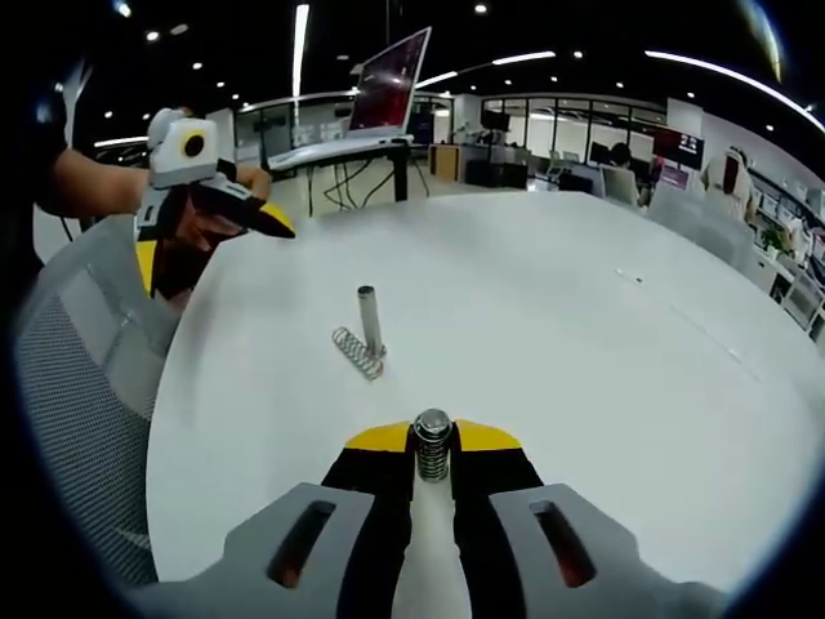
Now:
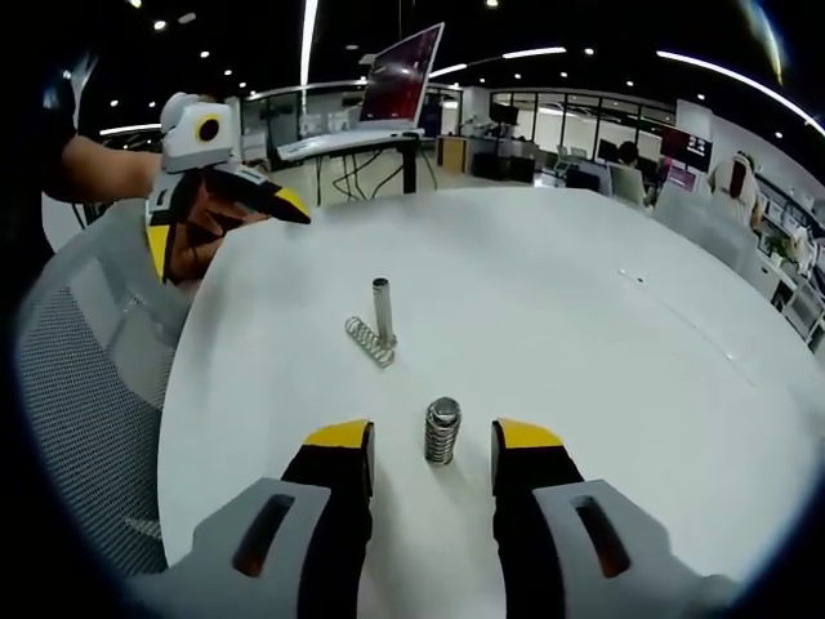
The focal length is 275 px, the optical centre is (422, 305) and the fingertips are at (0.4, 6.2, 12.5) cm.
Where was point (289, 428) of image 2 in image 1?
[282, 442]
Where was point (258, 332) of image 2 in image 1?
[247, 343]
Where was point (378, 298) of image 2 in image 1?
[364, 307]
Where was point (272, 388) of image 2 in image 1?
[261, 401]
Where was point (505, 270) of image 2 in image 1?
[498, 275]
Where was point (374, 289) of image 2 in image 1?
[359, 297]
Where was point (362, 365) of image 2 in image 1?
[351, 377]
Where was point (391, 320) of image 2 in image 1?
[379, 329]
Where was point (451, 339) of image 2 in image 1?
[442, 348]
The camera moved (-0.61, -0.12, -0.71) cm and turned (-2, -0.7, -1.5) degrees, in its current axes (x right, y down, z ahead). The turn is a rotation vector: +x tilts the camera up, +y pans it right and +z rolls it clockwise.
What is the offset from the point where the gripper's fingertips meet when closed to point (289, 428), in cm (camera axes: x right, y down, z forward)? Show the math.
Same point in image 1: (282, 442)
Lens distortion: too large to triangulate
Depth ≈ 15.3 cm
Right of the camera ≈ -8.8 cm
Down from the camera ≈ 8.2 cm
From the fingertips = (right, down, depth) − fingertips = (-8.8, 8.2, 15.3) − (0.4, 6.2, 12.5) = (-9.2, 2.0, 2.8) cm
Between the fingers? no
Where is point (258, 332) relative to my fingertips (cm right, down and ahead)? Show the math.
Same point in image 1: (247, 343)
Lens distortion: too large to triangulate
Depth ≈ 22.7 cm
Right of the camera ≈ -15.6 cm
Down from the camera ≈ 2.6 cm
From the fingertips = (right, down, depth) − fingertips = (-15.6, 2.6, 22.7) − (0.4, 6.2, 12.5) = (-16.0, -3.6, 10.2) cm
Between the fingers? no
